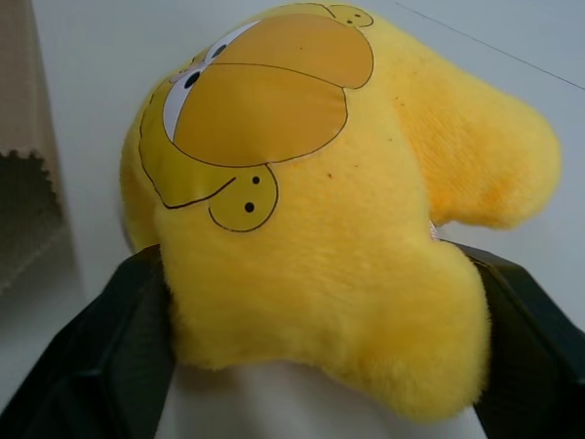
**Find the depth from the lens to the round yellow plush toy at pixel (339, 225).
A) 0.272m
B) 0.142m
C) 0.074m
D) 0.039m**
C)

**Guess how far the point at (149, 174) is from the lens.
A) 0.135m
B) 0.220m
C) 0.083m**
C)

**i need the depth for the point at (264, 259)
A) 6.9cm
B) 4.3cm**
A)

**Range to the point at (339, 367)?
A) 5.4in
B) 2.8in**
B)

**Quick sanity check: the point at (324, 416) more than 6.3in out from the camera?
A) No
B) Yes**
A)

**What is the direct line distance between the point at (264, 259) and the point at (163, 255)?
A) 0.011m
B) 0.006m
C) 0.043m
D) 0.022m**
D)

